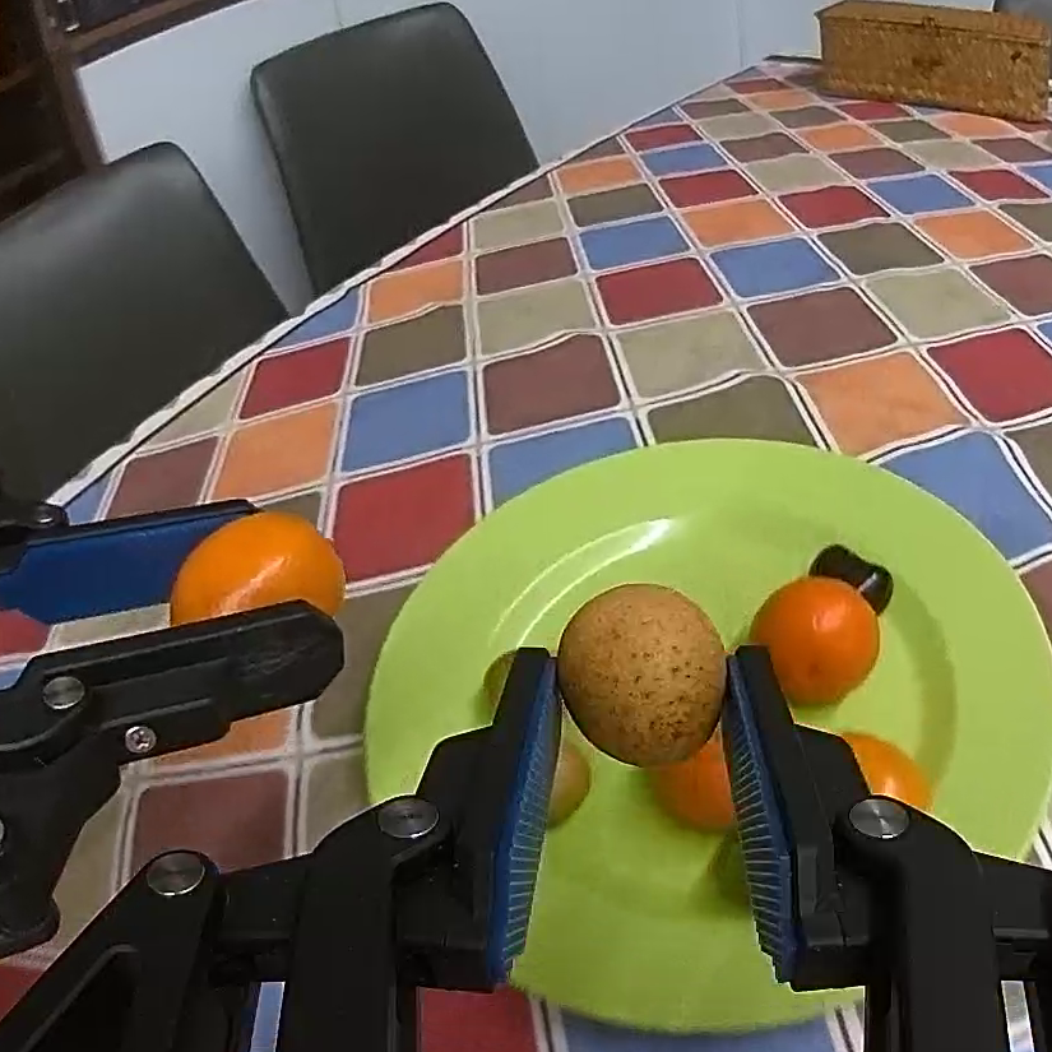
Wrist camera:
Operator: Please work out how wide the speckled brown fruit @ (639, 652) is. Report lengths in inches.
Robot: ~1.0 in
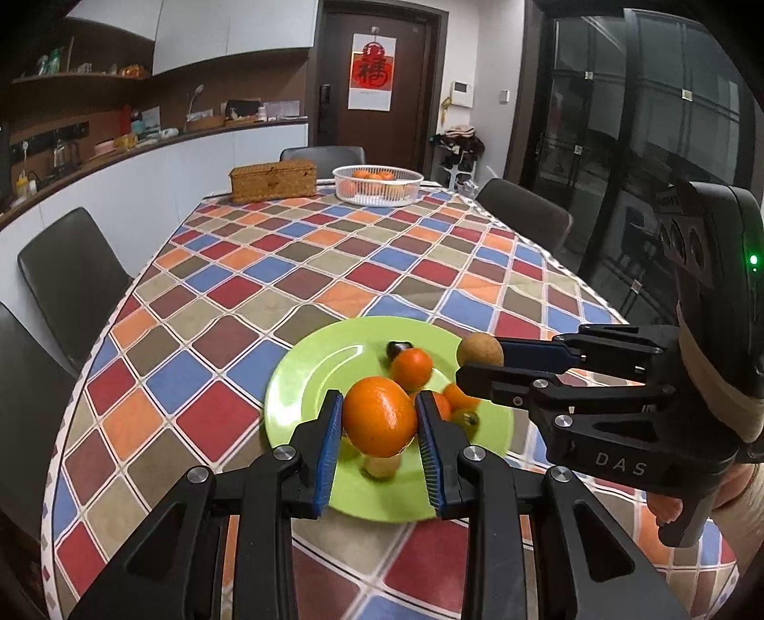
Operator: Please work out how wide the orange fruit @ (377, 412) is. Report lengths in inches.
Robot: ~1.1 in
